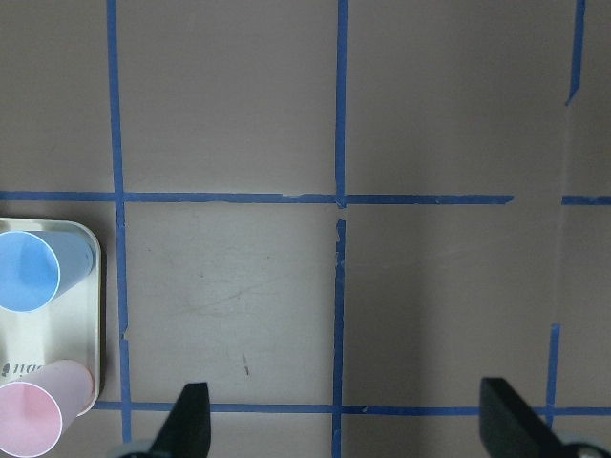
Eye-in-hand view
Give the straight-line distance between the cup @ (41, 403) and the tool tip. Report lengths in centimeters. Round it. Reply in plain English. Looks like 44 cm.
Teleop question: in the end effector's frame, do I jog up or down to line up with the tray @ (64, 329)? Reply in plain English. You'd move down.
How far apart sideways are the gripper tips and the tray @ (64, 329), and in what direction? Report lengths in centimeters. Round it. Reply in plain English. That's 29 cm left.
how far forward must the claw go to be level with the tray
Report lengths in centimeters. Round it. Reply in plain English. That'd be 33 cm.
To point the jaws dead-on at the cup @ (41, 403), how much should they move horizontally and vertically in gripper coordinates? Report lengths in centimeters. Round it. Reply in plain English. Go 29 cm left and 16 cm down.
